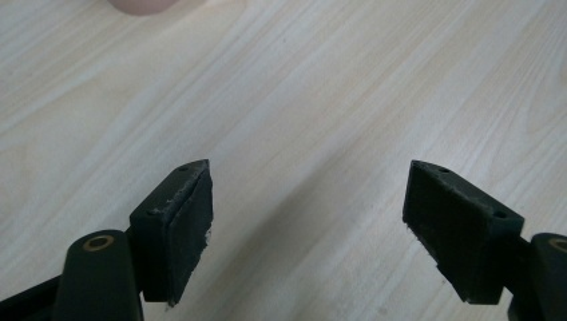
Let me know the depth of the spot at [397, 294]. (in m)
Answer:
I'd say 0.136 metres.
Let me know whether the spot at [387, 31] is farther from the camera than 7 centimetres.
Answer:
yes
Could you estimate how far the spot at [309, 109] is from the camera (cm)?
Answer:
Somewhere near 15.2 centimetres.
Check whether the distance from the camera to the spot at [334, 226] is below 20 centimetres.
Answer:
yes
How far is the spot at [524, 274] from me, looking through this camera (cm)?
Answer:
Roughly 6.2 centimetres from the viewpoint.
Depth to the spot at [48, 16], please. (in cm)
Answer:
That's 14.9 centimetres.
